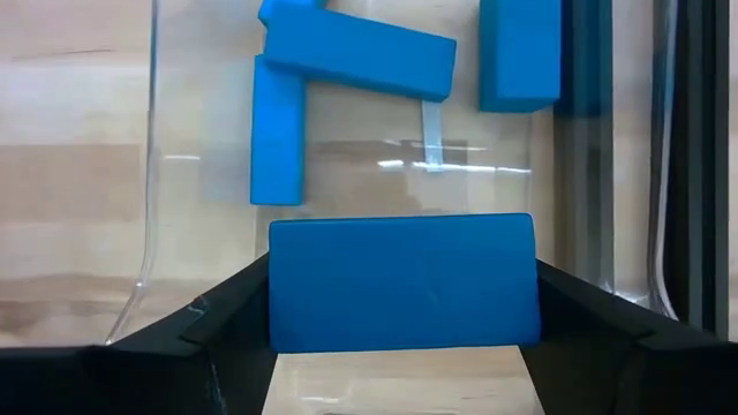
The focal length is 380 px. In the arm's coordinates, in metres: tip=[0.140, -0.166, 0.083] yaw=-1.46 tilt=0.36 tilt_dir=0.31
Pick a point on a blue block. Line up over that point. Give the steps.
Blue block: at (405, 283)
Spot straight below the gripper: (403, 268)
Offset right in the image ≈ 0.000 m
Offset up in the image ≈ 0.001 m
Image right, in the arm's axes = (cos(yaw), sin(yaw)) = (cos(-1.46), sin(-1.46)) = (0.111, -0.994)
Image up, in the arm's axes = (-sin(yaw), cos(yaw)) = (0.994, 0.111)
Move = offset right × image right + offset up × image up = 0.000 × (0.111, -0.994) + 0.001 × (0.994, 0.111) = (0.001, 0.000) m
New position = tip + move = (0.140, -0.166) + (0.001, 0.000) = (0.141, -0.166) m
Distance to move = √(0.001² + 0.000²) = 0.001 m
Already lined up (within 0.02 m)? 0.001 < 0.02, so yes
